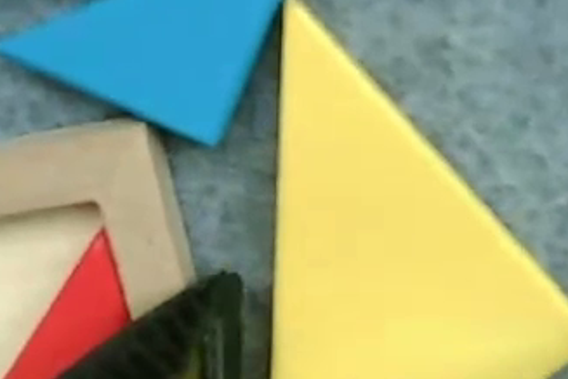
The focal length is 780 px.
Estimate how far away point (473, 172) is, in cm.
12.1
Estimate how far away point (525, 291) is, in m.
0.118
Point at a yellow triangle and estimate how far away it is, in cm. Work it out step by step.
Location: (417, 322)
Opposite edges: (276, 281), (560, 291)
Size in pixels = √((560 - 276)² + (291 - 281)²) = 284 px
True size ≈ 4.3 cm
Distance = focal length · true size / size in pixels = 780 · 4.3 / 284 = 11.8 cm
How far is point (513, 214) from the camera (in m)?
0.123
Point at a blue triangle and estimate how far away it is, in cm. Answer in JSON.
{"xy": [165, 46], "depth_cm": 10.8}
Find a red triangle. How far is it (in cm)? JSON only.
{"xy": [89, 313], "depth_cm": 12.0}
